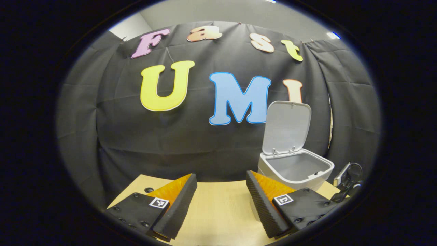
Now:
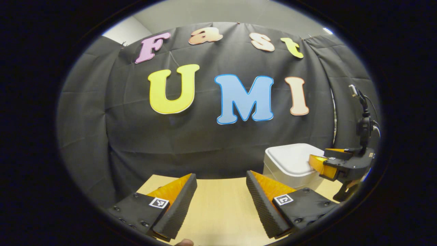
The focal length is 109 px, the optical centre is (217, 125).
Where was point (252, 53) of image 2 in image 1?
[251, 53]
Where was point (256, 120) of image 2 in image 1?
[250, 122]
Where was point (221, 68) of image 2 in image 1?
[217, 66]
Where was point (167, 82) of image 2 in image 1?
[159, 78]
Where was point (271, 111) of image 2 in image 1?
[266, 114]
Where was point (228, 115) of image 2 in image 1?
[222, 115]
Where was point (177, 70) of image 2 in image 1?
[171, 66]
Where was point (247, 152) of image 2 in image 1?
[239, 156]
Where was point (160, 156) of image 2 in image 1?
[148, 156]
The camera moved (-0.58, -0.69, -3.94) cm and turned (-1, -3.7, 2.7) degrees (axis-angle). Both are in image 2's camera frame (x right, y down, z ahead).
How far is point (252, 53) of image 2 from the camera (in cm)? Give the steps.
Same point in image 1: (251, 53)
Lens distortion: too large to triangulate
Estimated depth: about 59.6 cm
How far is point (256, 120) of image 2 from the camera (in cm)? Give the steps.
Same point in image 1: (250, 122)
Lens distortion: small
Corrected for the turn = (250, 122) rotated by (1, 3.7, -2.7) degrees = (258, 118)
Disparity in x = 258 - 256 = 2 px, too small to triangulate
Estimated depth: about 64.4 cm
